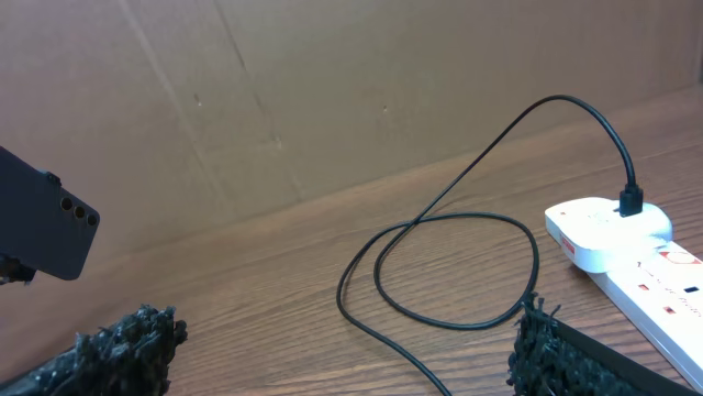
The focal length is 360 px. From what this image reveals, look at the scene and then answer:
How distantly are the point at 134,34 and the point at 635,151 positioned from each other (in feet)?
2.446

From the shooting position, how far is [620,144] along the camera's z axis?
28.1 centimetres

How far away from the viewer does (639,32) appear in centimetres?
52.3

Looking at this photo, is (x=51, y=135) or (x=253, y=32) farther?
(x=51, y=135)

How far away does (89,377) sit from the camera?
0.064 meters

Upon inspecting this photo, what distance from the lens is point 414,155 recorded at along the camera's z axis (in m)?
0.625

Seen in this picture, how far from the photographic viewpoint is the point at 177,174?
0.667 meters

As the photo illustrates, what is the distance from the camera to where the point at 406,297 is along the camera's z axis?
1.206 feet

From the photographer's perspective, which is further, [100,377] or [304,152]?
[304,152]

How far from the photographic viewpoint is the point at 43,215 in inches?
12.65

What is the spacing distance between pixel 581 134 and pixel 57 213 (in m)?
0.665

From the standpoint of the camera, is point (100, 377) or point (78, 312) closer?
point (100, 377)

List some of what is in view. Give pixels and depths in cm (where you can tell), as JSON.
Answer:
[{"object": "cable", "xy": [458, 326]}, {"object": "cardboard wall", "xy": [328, 89], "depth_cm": 58.5}, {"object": "socket strip", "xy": [655, 294], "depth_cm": 24.9}]

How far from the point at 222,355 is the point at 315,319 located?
0.359 feet

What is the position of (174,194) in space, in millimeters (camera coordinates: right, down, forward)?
(-336, -5, 685)

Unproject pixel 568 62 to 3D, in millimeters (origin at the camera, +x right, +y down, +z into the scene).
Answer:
(340, -208, 546)

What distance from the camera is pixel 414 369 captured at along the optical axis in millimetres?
293

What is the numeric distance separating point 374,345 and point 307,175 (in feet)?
1.257
